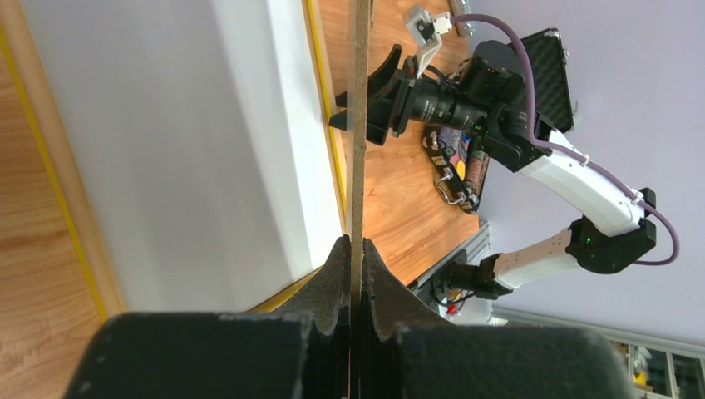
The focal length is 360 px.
Is point column 175, row 302 at less than 30 inches from the camera? Return a boolean. Answer: true
Is point column 101, row 234 further away from the camera than point column 293, row 110? Return a boolean. Answer: false
Which has the larger distance to the camera, point column 70, row 283 or point column 337, row 258? Reply in plain English. Answer: Of point column 70, row 283 and point column 337, row 258, the one farther from the camera is point column 70, row 283.
Which is closer to where the photo was taken from, point column 510, row 81 or point column 332, row 100? Reply in plain English. Answer: Between point column 510, row 81 and point column 332, row 100, the one that comes first in depth is point column 510, row 81.
Can you estimate how far point column 293, row 110 is from point column 332, row 100? Reply in plain English. Answer: Measured in 3D, the distance from point column 332, row 100 to point column 293, row 110 is 3.0 inches.
